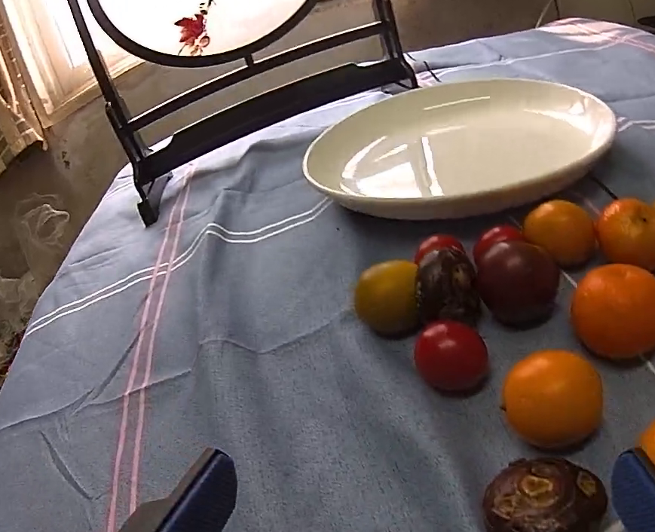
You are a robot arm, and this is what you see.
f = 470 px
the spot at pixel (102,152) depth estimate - 122.6 cm
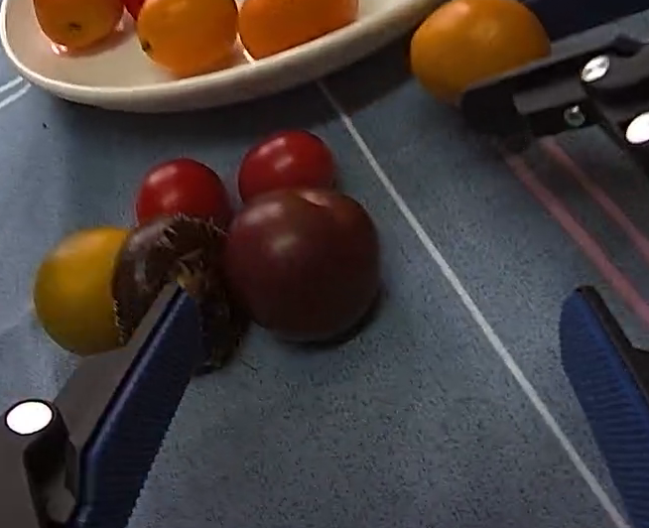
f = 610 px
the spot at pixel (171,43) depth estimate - 20.8 cm
